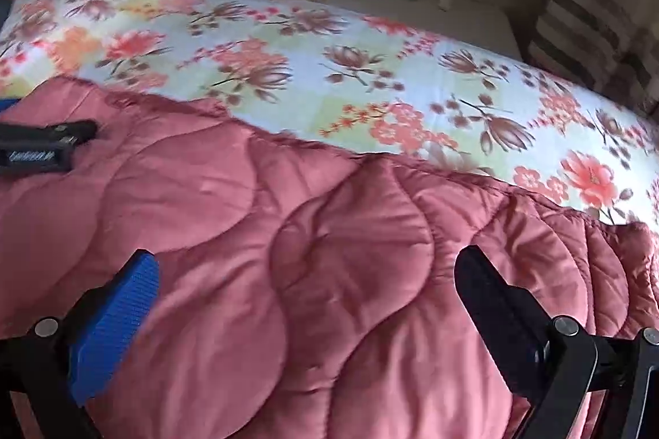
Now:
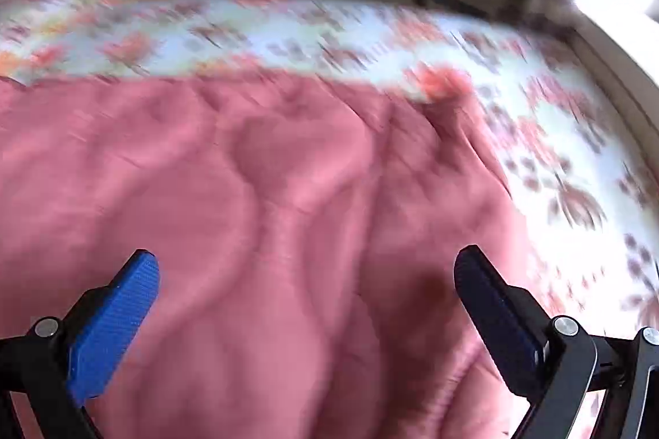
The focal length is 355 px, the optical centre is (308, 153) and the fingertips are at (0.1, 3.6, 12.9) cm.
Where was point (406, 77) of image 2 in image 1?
[565, 172]
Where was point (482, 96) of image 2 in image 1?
[621, 199]
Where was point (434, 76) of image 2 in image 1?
[587, 172]
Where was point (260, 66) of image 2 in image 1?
[421, 126]
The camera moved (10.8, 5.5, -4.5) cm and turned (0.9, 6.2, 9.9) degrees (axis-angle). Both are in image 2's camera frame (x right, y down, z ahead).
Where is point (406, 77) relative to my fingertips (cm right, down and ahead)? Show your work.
Match in image 1: (565, 172)
Lens distortion: too large to triangulate
Estimated depth ≈ 33.4 cm
Right of the camera ≈ 9.6 cm
Down from the camera ≈ -7.4 cm
From the fingertips = (right, down, depth) − fingertips = (9.6, -7.4, 33.4) − (0.1, 3.6, 12.9) = (9.5, -11.0, 20.5) cm
Between the fingers? no
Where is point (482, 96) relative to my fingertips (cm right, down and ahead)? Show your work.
Match in image 1: (621, 199)
Lens distortion: too large to triangulate
Estimated depth ≈ 31.5 cm
Right of the camera ≈ 17.0 cm
Down from the camera ≈ -5.6 cm
From the fingertips = (right, down, depth) − fingertips = (17.0, -5.6, 31.5) − (0.1, 3.6, 12.9) = (16.9, -9.2, 18.6) cm
Between the fingers? no
